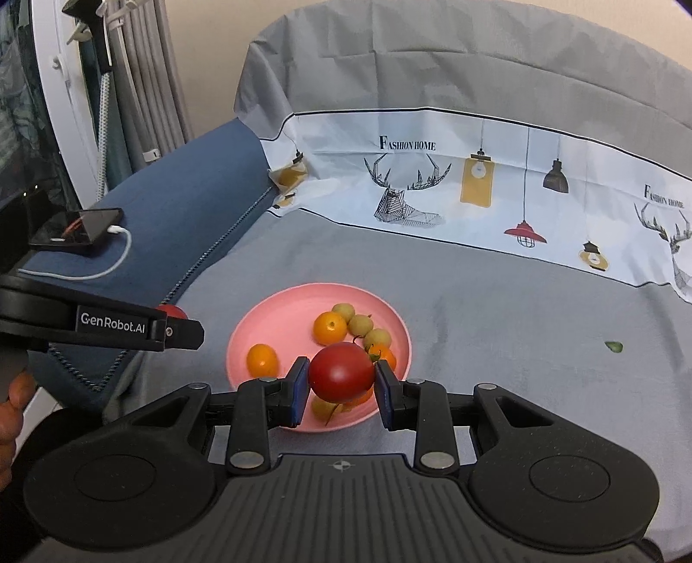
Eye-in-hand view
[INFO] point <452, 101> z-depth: 519 millimeters.
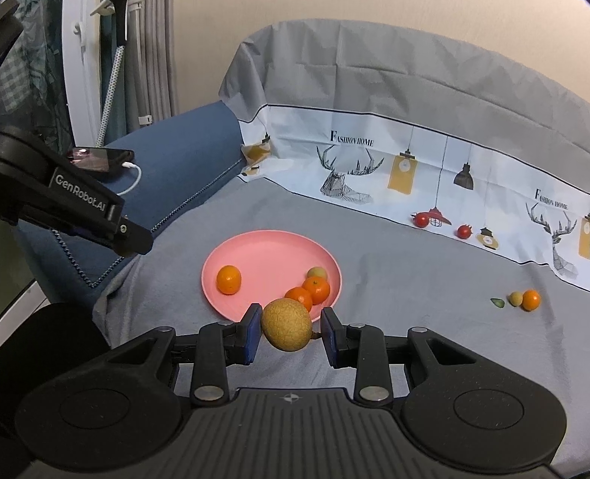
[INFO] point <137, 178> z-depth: 346 millimeters.
